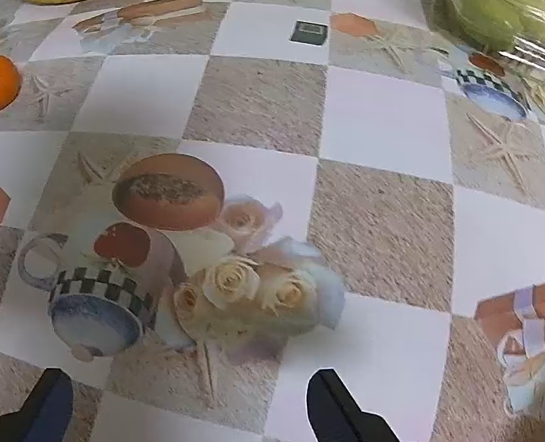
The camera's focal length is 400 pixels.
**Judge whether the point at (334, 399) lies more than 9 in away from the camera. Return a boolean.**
False

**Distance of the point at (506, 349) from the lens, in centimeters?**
14.6 cm.

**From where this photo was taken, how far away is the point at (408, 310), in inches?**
6.1 in.

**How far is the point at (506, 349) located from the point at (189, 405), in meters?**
0.135 m.

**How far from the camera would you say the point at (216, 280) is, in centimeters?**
15.9 cm.

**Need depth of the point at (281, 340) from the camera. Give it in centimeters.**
14.9 cm.

